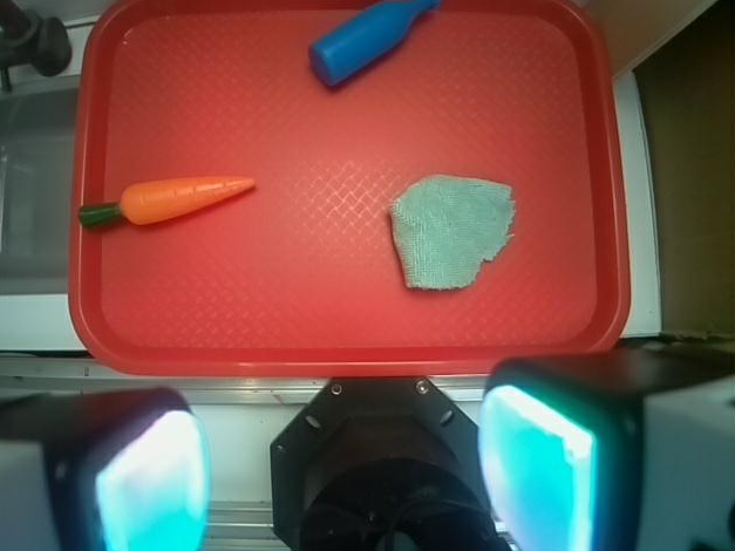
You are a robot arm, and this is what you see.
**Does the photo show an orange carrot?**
yes

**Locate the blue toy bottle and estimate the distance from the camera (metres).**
[368, 36], 0.282 m

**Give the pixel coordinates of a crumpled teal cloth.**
[451, 231]

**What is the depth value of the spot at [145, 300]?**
about 0.276 m

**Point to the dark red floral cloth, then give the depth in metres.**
no dark red floral cloth visible

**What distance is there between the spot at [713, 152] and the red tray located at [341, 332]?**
about 0.304 m

